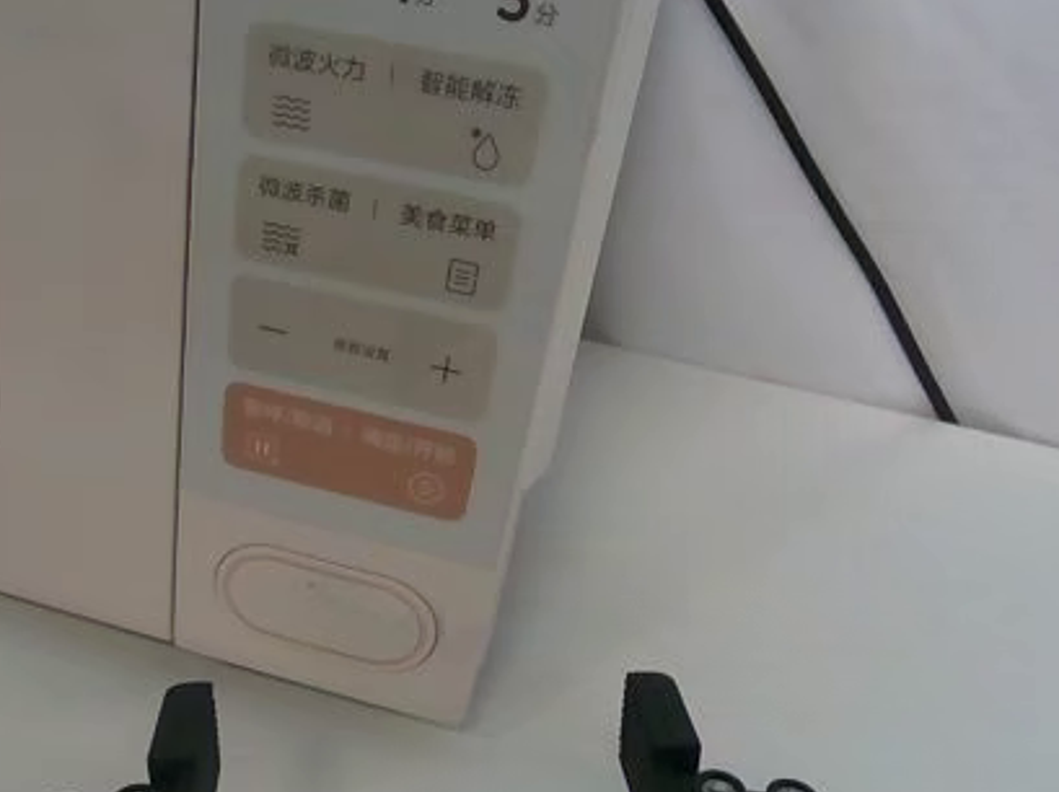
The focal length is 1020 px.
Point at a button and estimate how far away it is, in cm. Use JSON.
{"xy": [324, 606], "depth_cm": 25.5}
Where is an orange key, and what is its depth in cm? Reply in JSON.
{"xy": [348, 459], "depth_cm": 23.4}
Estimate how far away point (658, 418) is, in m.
0.462
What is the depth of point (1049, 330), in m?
0.455
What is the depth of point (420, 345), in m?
0.217
